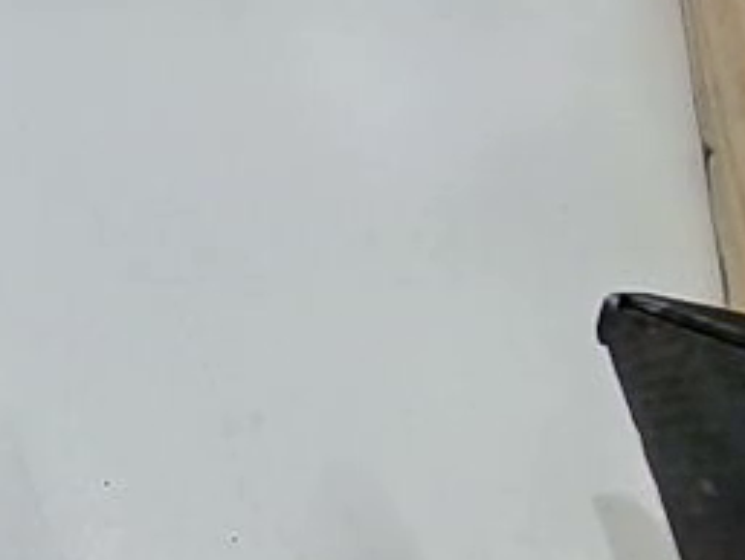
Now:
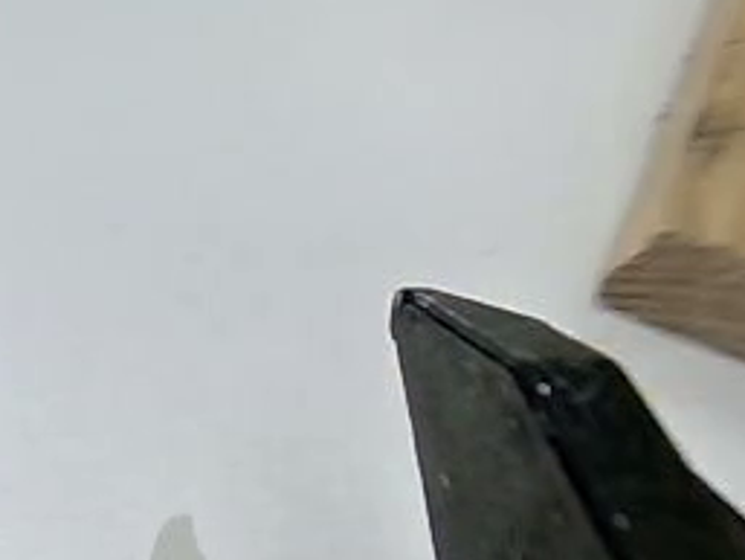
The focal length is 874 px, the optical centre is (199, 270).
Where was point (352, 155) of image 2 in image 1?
[10, 303]
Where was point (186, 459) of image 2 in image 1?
out of view
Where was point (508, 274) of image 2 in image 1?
[146, 500]
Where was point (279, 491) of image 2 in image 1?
out of view
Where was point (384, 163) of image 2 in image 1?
[46, 320]
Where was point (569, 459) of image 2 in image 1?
on the gripper
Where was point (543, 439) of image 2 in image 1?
on the gripper
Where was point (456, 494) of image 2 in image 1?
on the gripper
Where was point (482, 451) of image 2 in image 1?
on the gripper
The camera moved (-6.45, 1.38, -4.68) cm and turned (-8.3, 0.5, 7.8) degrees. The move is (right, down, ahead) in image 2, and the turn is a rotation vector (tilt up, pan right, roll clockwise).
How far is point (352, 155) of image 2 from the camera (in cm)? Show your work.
Match in image 1: (10, 303)
Lens distortion: small
With the camera's turn undone = (10, 303) rotated by (8.3, -0.5, -7.8) degrees = (-1, 202)
Shift in x = -1 − 352 = -353 px
Pixels from centre = -1 − 199 = -200 px
Depth = (focal length × move right − pixels from centre × move ahead) ÷ shift = (874 × (-6.45) − (-200) × (-4.68)) ÷ (-353) = (-5637.3 − 936) ÷ (-353) = -6573.3 ÷ (-353) = 18.6 cm
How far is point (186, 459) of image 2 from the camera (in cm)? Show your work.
Match in image 1: out of view, so can't triangulate
Estimated depth ≈ 15.3 cm
